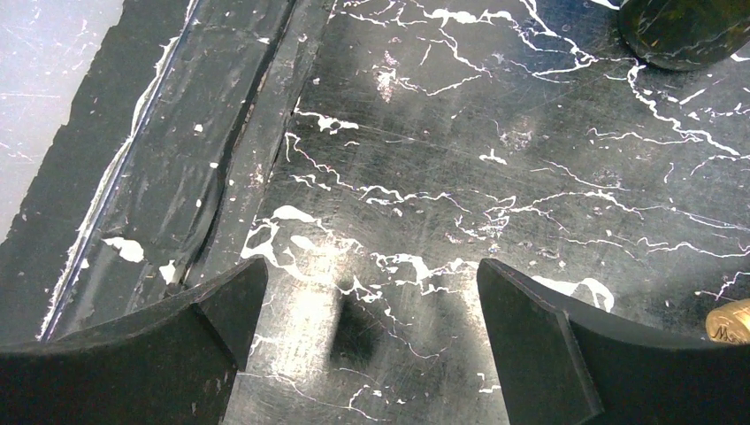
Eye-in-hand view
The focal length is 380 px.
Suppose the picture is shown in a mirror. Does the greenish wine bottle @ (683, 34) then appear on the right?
No
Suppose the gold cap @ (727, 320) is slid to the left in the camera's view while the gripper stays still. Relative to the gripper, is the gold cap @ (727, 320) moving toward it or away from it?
Toward it
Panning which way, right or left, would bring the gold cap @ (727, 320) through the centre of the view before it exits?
Right
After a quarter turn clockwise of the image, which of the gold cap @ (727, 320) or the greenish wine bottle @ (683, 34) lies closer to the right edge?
The greenish wine bottle
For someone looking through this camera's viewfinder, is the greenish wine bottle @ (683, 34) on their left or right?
Right
